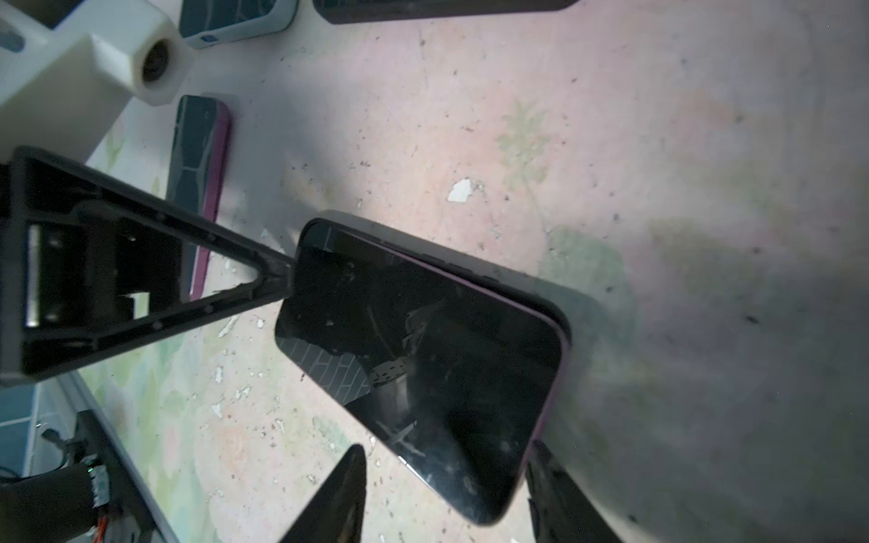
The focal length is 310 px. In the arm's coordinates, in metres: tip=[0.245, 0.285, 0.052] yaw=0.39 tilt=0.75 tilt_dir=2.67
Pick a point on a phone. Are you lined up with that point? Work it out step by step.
Phone: pixel (432, 353)
Spot straight below the gripper: (471, 432)
Error right in the image ≈ -0.016 m
Error up in the image ≈ 0.026 m
Image right, in the arm's axes = (cos(yaw), sin(yaw)) = (cos(0.39), sin(0.39)) = (0.925, 0.380)
Image up, in the arm's axes = (-sin(yaw), cos(yaw)) = (-0.380, 0.925)
Move = error right × image right + error up × image up = -0.016 × (0.925, 0.380) + 0.026 × (-0.380, 0.925) = (-0.025, 0.018) m
New position = tip + move = (0.245, 0.285) + (-0.025, 0.018) = (0.220, 0.303) m
Length of the move = √((-0.025)² + 0.018²) = 0.031 m
Lined up (within 0.02 m)? 0.031 ≥ 0.02, so no
